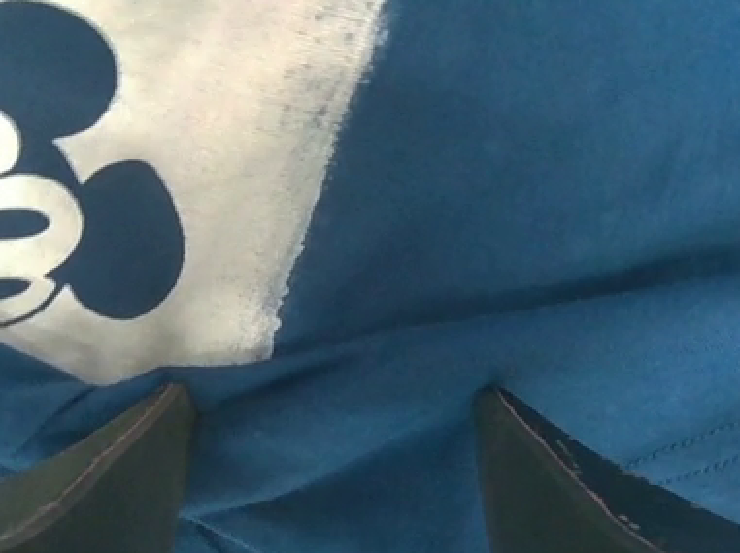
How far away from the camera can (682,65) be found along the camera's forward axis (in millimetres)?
139

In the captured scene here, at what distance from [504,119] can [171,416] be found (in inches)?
3.11

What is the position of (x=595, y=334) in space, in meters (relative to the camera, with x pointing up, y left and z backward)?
(-0.011, -0.044, -0.150)

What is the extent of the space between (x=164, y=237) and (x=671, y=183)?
9.3 centimetres

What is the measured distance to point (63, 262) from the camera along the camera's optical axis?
0.460 ft

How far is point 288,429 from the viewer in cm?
14.9

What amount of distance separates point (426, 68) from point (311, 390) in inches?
2.49

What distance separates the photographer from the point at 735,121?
0.465 ft

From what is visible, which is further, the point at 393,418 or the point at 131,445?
the point at 393,418

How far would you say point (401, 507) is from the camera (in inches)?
6.28

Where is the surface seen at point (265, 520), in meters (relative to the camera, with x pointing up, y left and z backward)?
(-0.050, 0.021, -0.154)

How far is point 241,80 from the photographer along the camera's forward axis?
0.136 m

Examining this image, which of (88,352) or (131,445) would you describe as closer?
(131,445)

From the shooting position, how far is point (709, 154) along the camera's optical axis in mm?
143

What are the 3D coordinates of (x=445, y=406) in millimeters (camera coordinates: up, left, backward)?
(-25, -15, -152)

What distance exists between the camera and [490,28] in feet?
0.446

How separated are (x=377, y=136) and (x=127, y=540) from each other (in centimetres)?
8.0

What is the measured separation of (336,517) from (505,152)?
0.081 m

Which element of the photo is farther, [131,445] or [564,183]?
[564,183]

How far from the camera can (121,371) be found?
0.146 metres

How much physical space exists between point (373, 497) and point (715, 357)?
7.3cm
